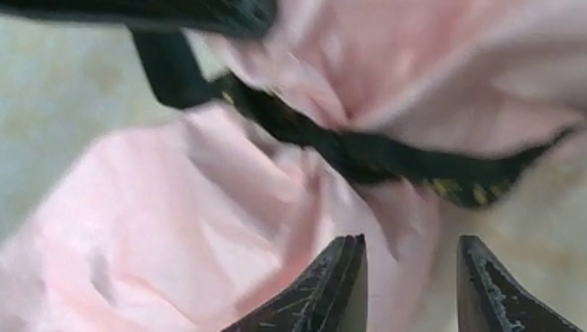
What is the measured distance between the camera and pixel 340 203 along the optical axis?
195mm

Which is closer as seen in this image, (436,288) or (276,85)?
(276,85)

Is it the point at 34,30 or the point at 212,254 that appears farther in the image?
the point at 34,30

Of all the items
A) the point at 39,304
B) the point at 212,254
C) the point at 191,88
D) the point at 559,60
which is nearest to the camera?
the point at 559,60

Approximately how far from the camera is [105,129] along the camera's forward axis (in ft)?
1.11

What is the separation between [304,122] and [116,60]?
6.84 inches

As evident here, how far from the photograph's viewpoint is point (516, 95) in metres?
0.18

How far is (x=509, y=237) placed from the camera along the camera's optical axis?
9.03 inches

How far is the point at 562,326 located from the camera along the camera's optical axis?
0.09 meters

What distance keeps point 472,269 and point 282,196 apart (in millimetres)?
98

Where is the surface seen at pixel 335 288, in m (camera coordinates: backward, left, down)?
(-0.109, -0.007, 0.021)

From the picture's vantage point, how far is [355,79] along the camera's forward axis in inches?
7.62

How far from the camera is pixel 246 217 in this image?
0.21 metres

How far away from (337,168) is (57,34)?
0.23 m

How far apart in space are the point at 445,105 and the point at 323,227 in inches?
2.05

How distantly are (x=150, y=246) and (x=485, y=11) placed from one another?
132 millimetres

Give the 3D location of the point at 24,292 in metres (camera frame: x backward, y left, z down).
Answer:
(-0.240, 0.089, 0.043)

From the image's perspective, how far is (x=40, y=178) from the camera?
35.3 cm

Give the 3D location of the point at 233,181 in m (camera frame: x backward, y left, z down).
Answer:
(-0.214, 0.018, 0.005)

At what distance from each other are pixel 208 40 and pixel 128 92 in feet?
0.47

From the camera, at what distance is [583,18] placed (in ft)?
0.52

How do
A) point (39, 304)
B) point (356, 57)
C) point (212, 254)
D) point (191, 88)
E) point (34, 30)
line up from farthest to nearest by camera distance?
1. point (34, 30)
2. point (191, 88)
3. point (39, 304)
4. point (212, 254)
5. point (356, 57)

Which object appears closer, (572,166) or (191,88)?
(572,166)
